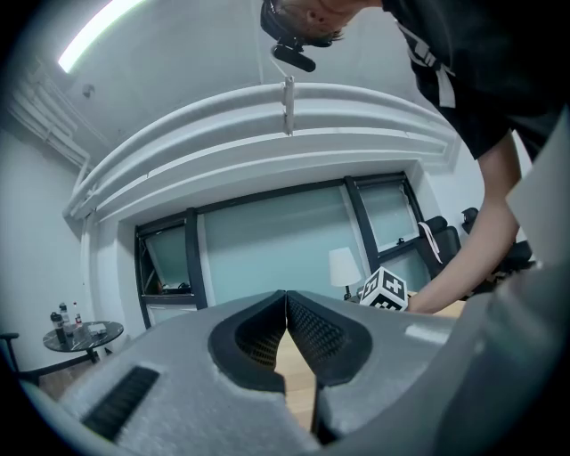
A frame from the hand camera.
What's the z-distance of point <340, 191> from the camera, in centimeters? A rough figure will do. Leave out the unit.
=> 137
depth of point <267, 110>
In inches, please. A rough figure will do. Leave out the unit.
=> 29
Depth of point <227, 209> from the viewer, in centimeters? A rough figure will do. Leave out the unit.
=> 132
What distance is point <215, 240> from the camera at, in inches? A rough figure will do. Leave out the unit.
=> 49
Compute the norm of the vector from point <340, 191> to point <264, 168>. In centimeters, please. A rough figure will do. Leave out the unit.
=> 85
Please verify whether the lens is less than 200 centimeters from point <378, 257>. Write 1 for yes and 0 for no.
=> 1
